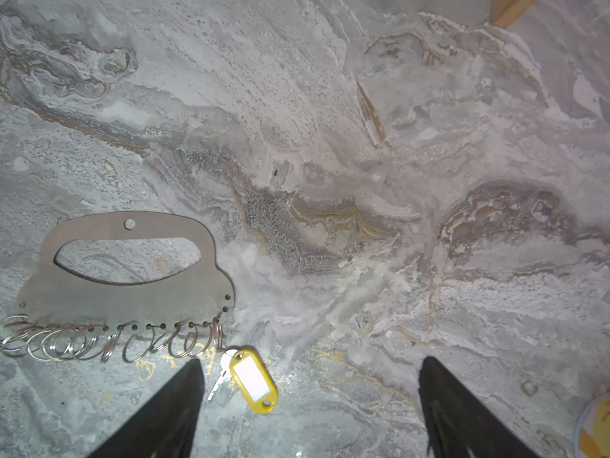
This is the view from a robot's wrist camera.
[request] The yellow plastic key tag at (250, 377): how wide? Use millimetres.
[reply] 23 mm.
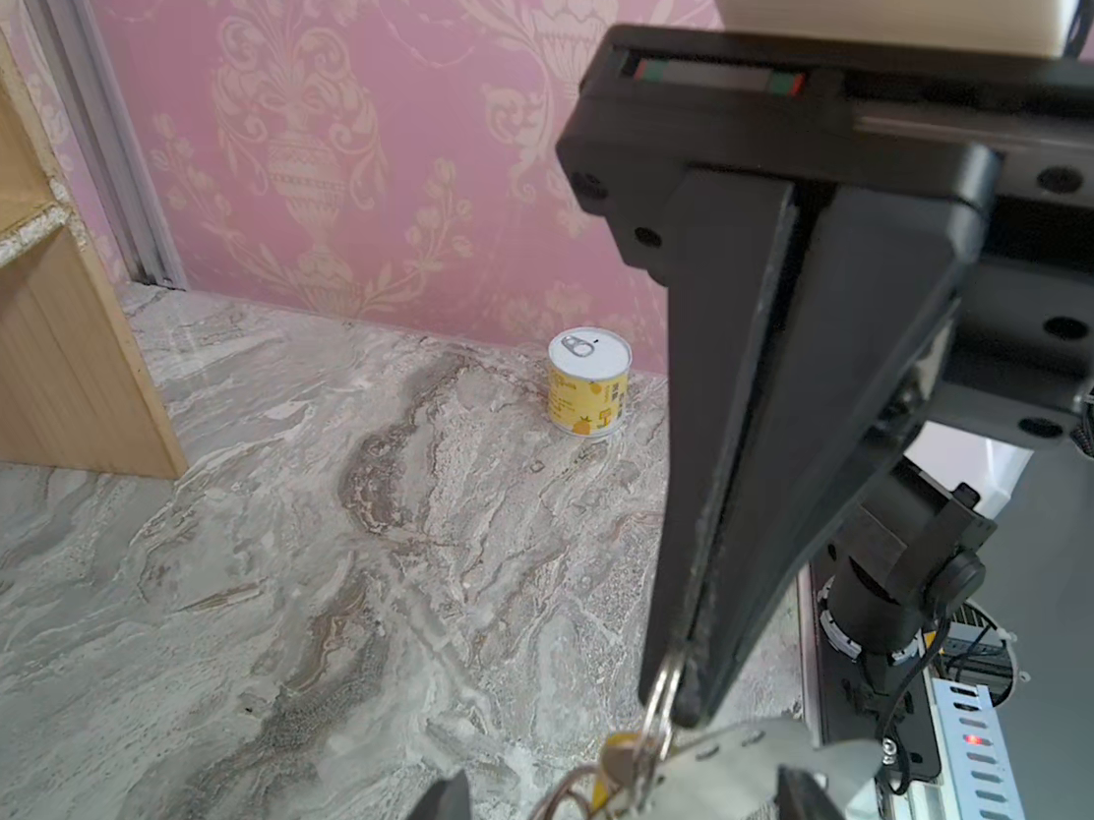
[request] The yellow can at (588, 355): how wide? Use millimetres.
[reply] 70 mm.
